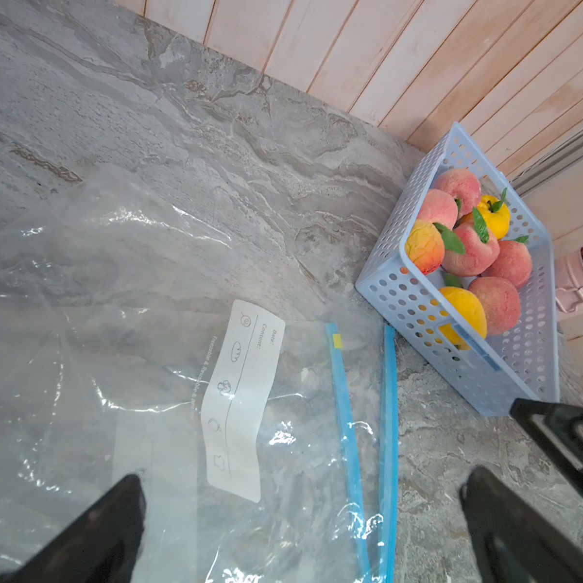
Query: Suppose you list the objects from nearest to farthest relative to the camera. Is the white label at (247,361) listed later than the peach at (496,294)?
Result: no
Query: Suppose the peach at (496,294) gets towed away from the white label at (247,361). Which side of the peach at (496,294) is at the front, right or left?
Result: right
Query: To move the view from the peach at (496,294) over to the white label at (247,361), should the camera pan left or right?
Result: left
